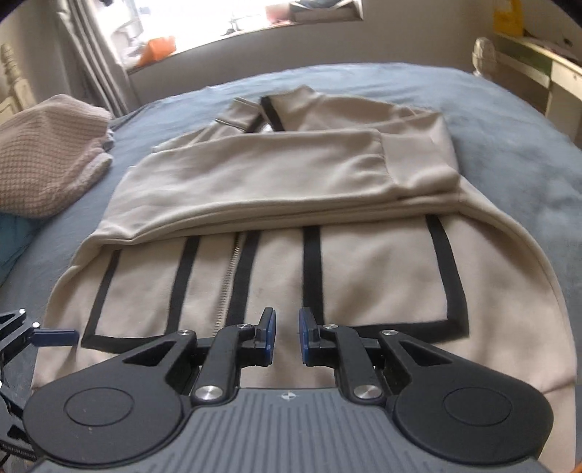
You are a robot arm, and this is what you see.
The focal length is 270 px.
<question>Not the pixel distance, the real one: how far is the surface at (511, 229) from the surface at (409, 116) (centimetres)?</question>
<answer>I get 23 centimetres.</answer>
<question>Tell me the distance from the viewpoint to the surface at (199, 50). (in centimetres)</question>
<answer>Depth: 115 centimetres.</answer>
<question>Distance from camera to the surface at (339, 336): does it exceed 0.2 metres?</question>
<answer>No</answer>
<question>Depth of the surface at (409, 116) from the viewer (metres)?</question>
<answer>0.33 metres.</answer>
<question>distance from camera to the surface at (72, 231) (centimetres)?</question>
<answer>Its depth is about 33 centimetres.</answer>
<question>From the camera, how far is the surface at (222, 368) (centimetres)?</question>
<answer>Close to 7 centimetres.</answer>
